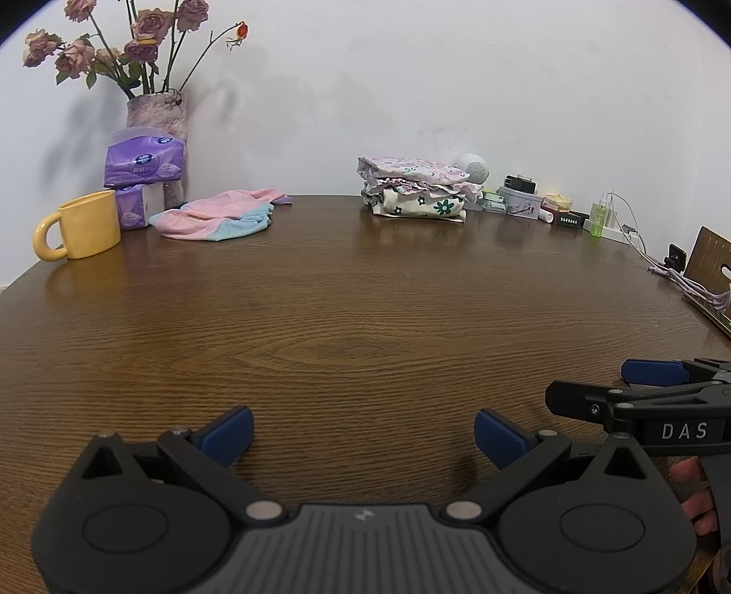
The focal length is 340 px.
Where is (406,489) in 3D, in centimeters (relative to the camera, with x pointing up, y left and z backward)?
(-7.0, -1.7, -13.6)

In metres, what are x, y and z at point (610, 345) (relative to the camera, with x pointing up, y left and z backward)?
(-0.014, -0.226, -0.256)

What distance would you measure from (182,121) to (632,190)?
1.339 meters

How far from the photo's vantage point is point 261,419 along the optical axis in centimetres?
16.3

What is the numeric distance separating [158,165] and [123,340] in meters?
0.372

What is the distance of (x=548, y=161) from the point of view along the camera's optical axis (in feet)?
2.544

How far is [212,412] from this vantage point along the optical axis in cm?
16.2

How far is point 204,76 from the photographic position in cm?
51.3

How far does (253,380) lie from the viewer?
187 millimetres

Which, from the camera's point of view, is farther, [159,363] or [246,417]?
[159,363]

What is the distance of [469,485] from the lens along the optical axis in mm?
139

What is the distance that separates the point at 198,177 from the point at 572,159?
100.6 centimetres

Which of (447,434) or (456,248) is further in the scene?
(456,248)

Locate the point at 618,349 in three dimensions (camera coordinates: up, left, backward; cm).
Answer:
(-1.8, -23.5, -25.3)

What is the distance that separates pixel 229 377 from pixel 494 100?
87.1 cm

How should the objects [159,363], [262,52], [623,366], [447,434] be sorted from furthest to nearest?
[262,52] → [623,366] → [159,363] → [447,434]

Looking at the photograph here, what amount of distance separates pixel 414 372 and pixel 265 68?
2.343 feet

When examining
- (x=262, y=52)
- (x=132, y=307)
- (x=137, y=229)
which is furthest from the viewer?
(x=262, y=52)

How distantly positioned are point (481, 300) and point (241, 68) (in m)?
0.685

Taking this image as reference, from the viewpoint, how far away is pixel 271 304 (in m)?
0.264

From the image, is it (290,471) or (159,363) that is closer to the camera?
(290,471)

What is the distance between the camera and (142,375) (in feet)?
0.578

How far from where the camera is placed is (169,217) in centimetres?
39.6
